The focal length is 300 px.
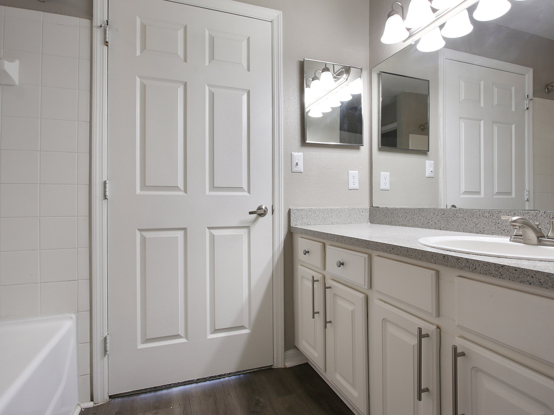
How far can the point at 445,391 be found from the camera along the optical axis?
0.76 m

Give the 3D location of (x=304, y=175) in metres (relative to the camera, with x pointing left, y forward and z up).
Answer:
(-0.16, 1.75, 0.19)

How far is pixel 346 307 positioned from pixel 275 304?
578mm

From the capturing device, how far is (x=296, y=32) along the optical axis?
1749 mm

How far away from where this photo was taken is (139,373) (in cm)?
146

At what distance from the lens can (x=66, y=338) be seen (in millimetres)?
1290

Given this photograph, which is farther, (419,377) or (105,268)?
(105,268)

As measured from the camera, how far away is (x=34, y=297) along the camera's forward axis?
1341 mm

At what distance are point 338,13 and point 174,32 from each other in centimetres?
101

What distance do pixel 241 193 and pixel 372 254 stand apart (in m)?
0.81

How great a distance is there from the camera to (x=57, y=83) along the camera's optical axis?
137cm

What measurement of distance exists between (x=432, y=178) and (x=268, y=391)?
1337 millimetres

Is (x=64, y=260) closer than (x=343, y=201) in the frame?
Yes

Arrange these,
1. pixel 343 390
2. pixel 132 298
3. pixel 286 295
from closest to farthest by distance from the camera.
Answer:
pixel 343 390 < pixel 132 298 < pixel 286 295

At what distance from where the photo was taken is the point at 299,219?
172 centimetres

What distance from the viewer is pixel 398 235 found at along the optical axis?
1.21 metres

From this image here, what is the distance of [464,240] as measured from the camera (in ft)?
3.44

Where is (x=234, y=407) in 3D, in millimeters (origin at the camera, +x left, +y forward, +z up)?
(192, 1351, -905)

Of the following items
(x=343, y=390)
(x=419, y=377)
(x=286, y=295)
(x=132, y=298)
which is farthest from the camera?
(x=286, y=295)

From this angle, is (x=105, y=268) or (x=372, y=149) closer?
(x=105, y=268)

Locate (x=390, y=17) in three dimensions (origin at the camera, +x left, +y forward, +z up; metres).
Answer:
(-0.58, 1.51, 0.97)

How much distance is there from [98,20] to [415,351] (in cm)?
187

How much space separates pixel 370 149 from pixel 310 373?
1375 millimetres
